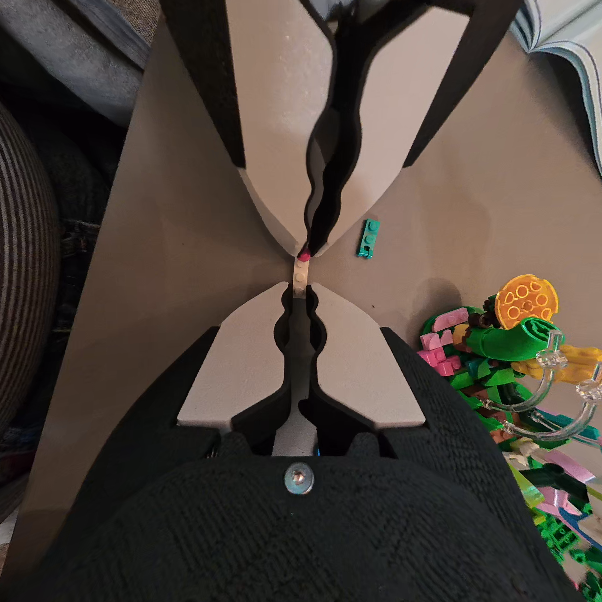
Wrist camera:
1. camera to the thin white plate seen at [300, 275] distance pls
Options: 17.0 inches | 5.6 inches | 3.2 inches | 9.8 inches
5.6 inches
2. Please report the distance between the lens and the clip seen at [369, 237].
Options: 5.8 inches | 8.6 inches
5.8 inches
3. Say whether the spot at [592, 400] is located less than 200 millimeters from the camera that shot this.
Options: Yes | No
Yes
